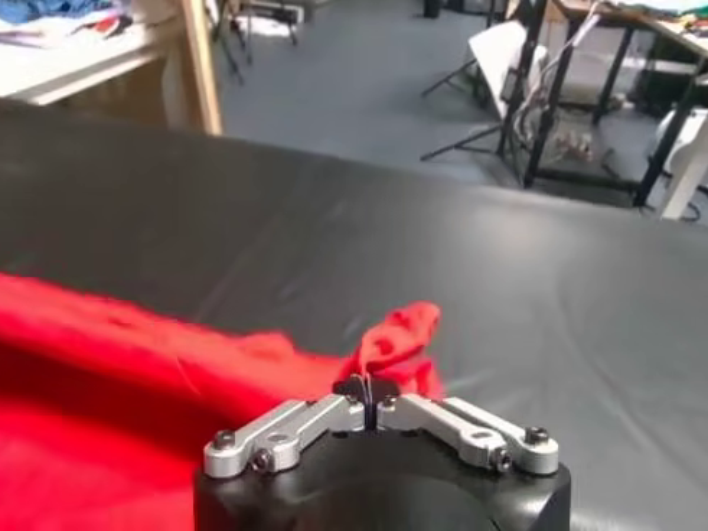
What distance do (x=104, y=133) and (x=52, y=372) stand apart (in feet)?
1.292

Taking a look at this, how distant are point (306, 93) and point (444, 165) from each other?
1229 mm

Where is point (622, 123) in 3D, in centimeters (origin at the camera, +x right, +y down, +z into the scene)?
(162.9, -86.2, 292.1)

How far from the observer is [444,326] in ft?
1.145

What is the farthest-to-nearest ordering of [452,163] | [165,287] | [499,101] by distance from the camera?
1. [499,101]
2. [452,163]
3. [165,287]

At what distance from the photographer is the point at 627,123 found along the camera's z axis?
2.925m

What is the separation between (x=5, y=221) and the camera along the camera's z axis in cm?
42.3

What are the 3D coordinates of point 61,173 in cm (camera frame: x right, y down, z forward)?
(-31.2, -9.7, 49.5)

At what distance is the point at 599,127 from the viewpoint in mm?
2835

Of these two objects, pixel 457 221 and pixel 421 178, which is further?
pixel 421 178

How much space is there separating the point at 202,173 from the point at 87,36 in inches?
24.50

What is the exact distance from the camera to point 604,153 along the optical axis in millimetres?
2542

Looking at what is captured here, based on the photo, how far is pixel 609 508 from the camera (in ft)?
0.820

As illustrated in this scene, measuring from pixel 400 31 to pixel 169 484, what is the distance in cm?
490.7

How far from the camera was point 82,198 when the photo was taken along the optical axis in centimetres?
46.0

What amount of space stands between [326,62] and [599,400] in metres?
3.685

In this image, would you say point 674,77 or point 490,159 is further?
point 674,77

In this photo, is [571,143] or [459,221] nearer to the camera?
[459,221]

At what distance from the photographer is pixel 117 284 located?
0.366m

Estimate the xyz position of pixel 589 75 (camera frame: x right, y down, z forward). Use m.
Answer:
(1.609, -1.298, 3.293)

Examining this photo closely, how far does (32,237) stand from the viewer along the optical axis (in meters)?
0.408

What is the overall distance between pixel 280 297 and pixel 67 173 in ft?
1.008

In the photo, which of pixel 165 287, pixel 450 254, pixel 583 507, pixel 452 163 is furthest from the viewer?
pixel 452 163
